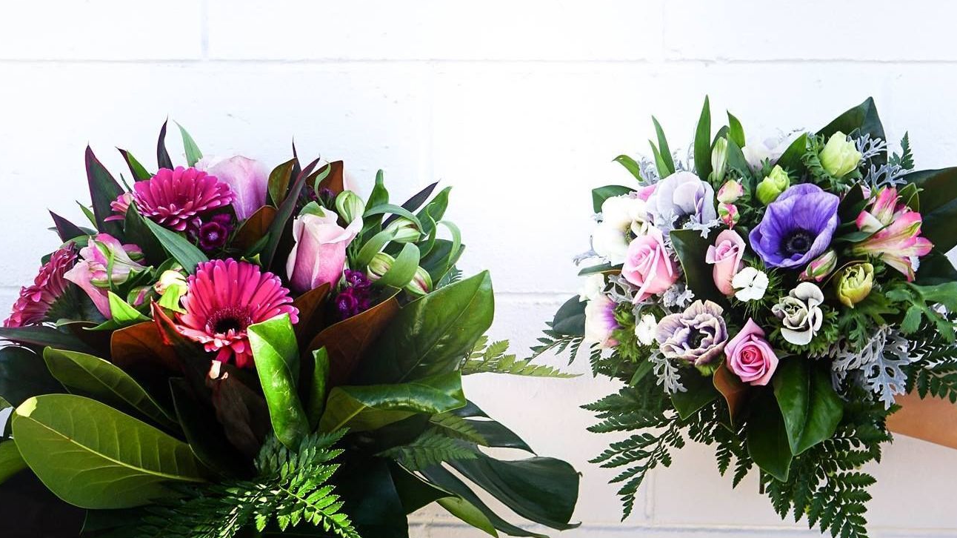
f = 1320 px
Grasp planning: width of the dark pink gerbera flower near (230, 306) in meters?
0.08 m
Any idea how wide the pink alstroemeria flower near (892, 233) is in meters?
0.06 m
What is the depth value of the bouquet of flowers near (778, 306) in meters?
1.00 m
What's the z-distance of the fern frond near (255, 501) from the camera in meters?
0.94 m
